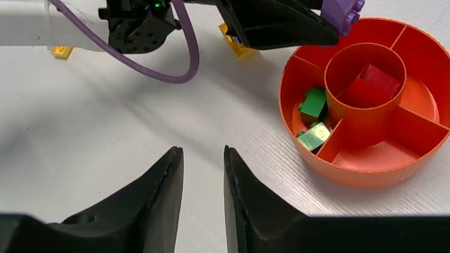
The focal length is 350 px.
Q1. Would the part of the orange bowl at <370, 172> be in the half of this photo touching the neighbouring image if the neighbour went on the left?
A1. no

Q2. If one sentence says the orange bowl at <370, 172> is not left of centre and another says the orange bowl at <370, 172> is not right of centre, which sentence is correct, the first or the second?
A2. the first

